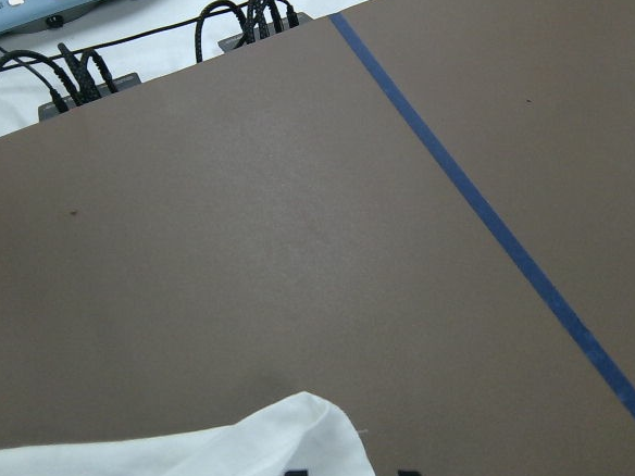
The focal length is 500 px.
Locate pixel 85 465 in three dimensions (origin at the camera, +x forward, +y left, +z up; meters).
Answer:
(0.226, 0.104, -0.102)

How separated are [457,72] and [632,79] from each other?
0.385ft

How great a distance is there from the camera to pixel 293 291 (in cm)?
26.9

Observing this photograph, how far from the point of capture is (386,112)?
12.87 inches

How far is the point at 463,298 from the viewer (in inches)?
10.55

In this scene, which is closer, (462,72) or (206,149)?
(206,149)

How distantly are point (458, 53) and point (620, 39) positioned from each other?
0.388 ft

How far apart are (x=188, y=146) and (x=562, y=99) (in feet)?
0.81

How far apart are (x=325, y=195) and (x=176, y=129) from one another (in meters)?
0.11

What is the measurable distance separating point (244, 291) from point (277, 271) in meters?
0.02

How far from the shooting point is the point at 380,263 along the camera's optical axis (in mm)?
277

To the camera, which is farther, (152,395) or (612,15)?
(612,15)

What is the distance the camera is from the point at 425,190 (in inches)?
11.77

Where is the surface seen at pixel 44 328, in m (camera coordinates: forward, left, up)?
(0.258, 0.141, -0.047)

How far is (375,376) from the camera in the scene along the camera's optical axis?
249mm

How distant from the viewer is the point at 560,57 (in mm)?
350

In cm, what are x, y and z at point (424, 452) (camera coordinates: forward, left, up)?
(23.4, -4.9, -9.9)

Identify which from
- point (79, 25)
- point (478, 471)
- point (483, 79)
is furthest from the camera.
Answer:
point (79, 25)

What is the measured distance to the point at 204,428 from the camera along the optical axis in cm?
23.6

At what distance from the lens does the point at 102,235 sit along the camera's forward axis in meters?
0.28

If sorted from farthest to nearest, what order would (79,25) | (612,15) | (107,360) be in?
(79,25) > (612,15) > (107,360)

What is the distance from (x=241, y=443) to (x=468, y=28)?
0.31 metres

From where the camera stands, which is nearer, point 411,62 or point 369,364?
point 369,364
